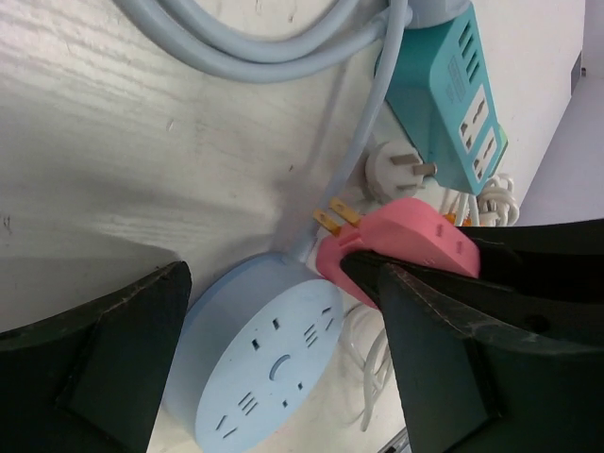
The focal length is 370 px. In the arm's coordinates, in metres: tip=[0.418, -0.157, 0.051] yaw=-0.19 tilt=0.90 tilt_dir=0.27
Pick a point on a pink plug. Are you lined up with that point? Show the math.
Pink plug: at (401, 241)
Where the gripper would land if it went straight down: (231, 244)
Error right in the picture ≈ 0.036 m
Error up in the picture ≈ 0.012 m
Picture right, in the arm's axes = (cos(yaw), sin(yaw)) = (cos(-0.19), sin(-0.19)) = (0.982, -0.189)
Picture up, in the arm's axes = (-sin(yaw), cos(yaw)) = (0.189, 0.982)
Move = error right * picture right + error up * picture up = 0.036 * (0.982, -0.189) + 0.012 * (0.189, 0.982) = (0.038, 0.005) m
Target = tip + move = (0.418, -0.157) + (0.038, 0.005) = (0.456, -0.152) m
Length of the move = sqrt(0.038^2 + 0.005^2) = 0.038 m
Lined up (within 0.02 m)? 0.038 >= 0.02, so no
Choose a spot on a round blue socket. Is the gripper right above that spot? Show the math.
Round blue socket: at (260, 373)
Where the gripper would land if it went straight down: (231, 244)
Error right in the picture ≈ -0.012 m, after correcting for the viewing angle (in raw pixels, the point is right of the landing spot)
Error up in the picture ≈ -0.053 m
Picture right, in the arm's axes = (cos(yaw), sin(yaw)) = (cos(-0.19), sin(-0.19)) = (0.982, -0.189)
Picture up, in the arm's axes = (-sin(yaw), cos(yaw)) = (0.189, 0.982)
Move = error right * picture right + error up * picture up = -0.012 * (0.982, -0.189) + (-0.053) * (0.189, 0.982) = (-0.022, -0.050) m
Target = tip + move = (0.418, -0.157) + (-0.022, -0.050) = (0.396, -0.207) m
Length of the move = sqrt((-0.022)^2 + (-0.050)^2) = 0.055 m
Lined up (within 0.02 m)? 0.055 >= 0.02, so no
